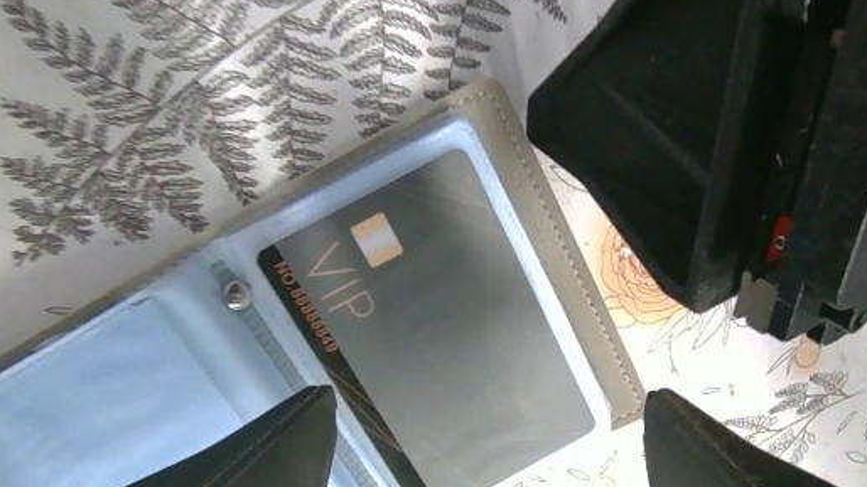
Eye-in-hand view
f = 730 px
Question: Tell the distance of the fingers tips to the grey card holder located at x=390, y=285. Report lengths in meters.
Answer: 0.04m

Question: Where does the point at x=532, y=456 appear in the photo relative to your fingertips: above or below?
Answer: below

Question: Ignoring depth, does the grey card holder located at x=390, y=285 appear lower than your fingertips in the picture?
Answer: no

